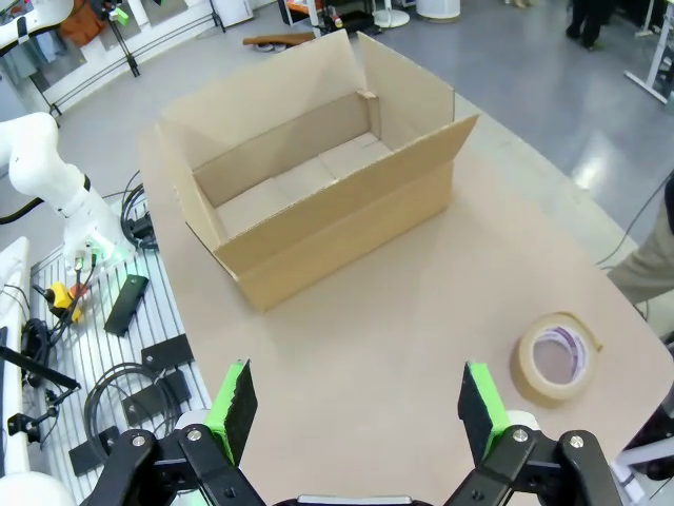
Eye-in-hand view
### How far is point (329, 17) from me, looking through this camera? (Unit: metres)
2.713 m.

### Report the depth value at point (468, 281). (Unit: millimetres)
537 mm.

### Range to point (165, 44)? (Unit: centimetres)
Around 331.2 cm.

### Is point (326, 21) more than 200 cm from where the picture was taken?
yes

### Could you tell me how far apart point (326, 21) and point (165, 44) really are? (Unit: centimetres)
It's about 185.4 cm.

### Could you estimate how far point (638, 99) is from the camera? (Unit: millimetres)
The camera is 2027 mm from point (638, 99).

